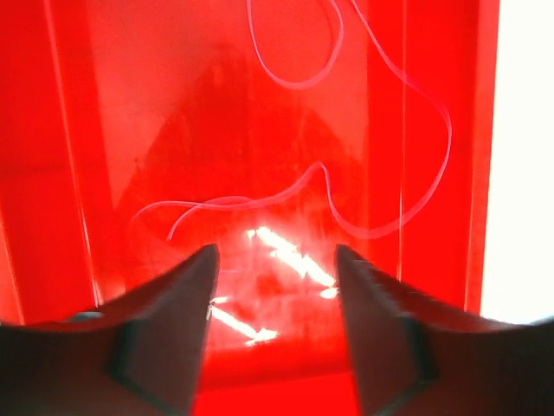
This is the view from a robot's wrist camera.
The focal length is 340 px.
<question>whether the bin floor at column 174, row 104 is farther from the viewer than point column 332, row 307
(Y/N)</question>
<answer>N</answer>
